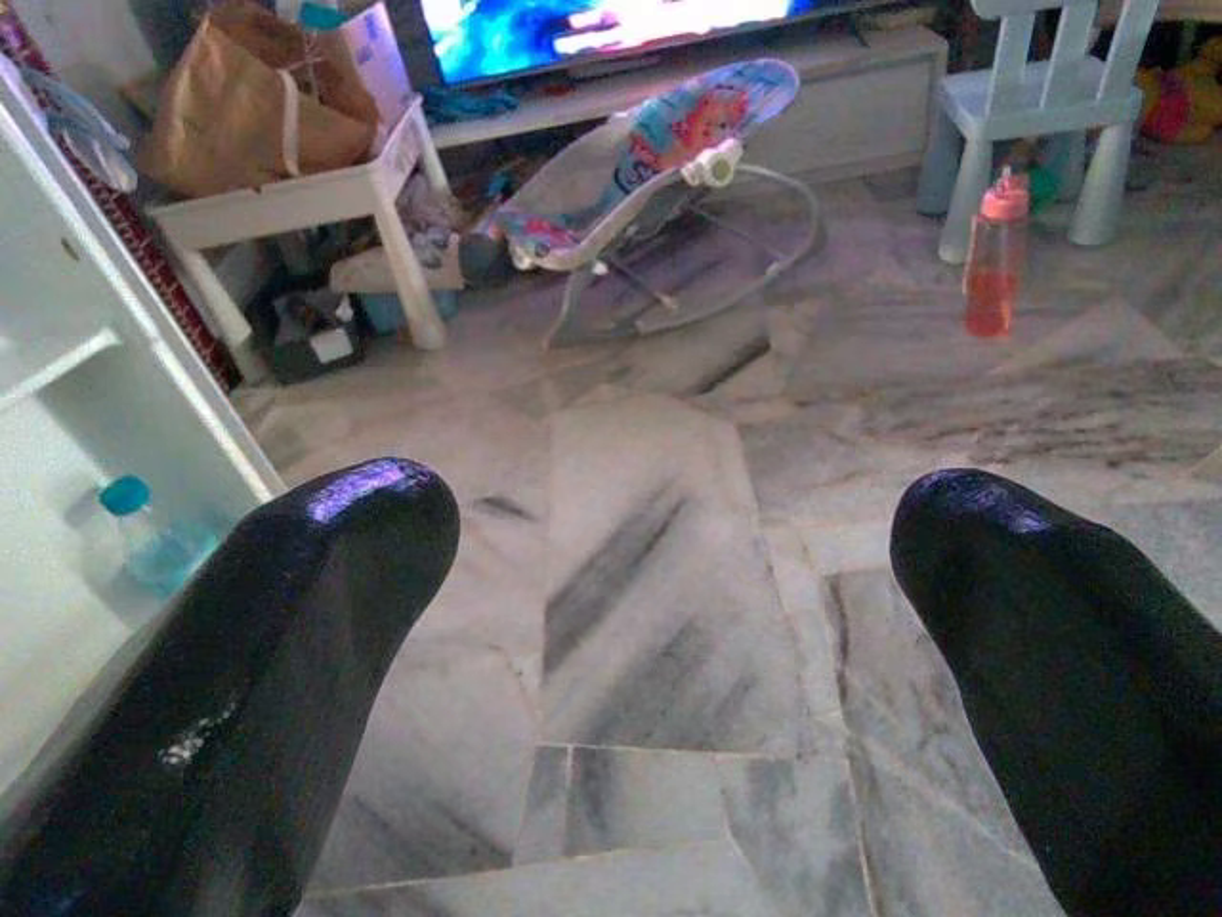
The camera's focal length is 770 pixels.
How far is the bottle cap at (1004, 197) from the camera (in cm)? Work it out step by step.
Physical size ≈ 8.3 cm
Opposite edges: (1004, 169), (1004, 220)
Size in the image = 220 − 169 = 51 px
Distance = focal length × physical size ÷ size in the image = 770 × 8.3 ÷ 51 = 125.3 cm
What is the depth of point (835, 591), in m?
1.040
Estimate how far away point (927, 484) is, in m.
0.098
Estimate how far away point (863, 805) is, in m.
0.838
